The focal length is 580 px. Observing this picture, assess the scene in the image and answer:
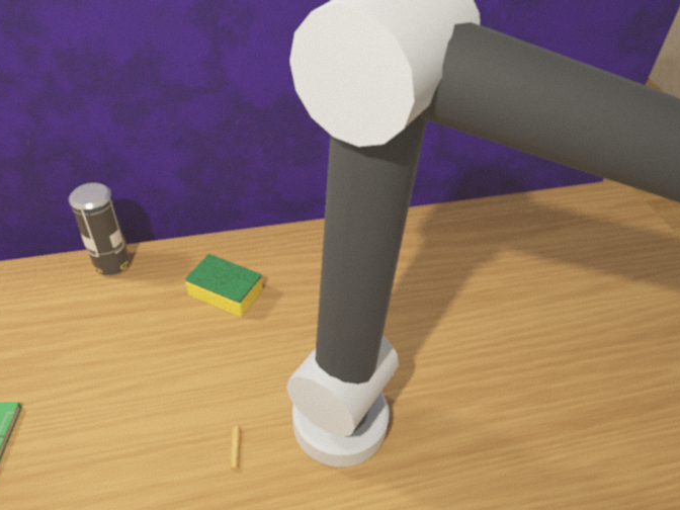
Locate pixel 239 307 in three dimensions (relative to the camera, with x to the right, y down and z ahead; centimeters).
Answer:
(-13.5, 7.0, 77.8)

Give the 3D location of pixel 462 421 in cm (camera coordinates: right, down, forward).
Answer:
(14.6, 19.8, 69.4)

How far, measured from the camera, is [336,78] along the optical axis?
1.103 feet

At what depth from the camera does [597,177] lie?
3.685 ft

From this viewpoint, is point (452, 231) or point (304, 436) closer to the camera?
point (304, 436)

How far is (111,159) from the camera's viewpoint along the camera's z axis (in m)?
0.84

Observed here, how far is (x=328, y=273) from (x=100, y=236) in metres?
0.44

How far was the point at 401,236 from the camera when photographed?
0.45 metres

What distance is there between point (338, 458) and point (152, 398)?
0.24 m

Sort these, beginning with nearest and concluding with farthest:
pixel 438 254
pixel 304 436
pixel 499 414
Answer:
pixel 304 436
pixel 499 414
pixel 438 254

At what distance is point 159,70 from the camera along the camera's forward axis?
768 millimetres

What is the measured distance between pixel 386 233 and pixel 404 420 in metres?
0.34

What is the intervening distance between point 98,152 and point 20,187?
0.420 ft

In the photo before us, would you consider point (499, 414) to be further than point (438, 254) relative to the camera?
No

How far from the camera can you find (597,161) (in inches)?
14.74

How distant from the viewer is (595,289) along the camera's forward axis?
0.86 m

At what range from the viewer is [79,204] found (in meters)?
0.74
